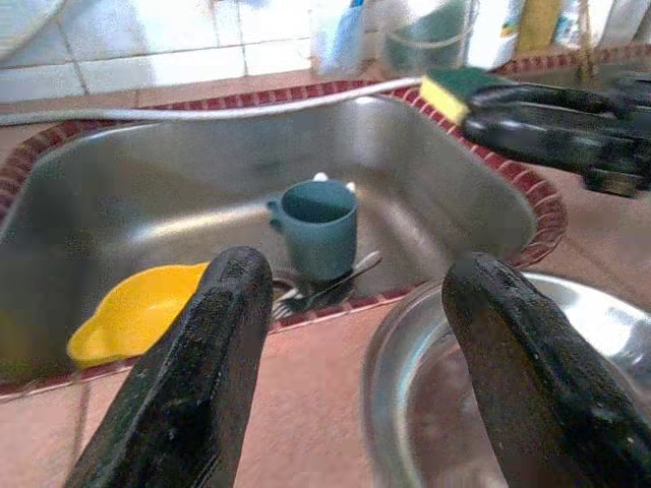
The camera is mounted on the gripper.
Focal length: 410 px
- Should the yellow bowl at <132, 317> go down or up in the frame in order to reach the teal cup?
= up
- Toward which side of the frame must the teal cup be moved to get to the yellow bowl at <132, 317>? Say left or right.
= left
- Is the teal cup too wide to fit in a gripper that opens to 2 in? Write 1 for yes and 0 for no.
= 1
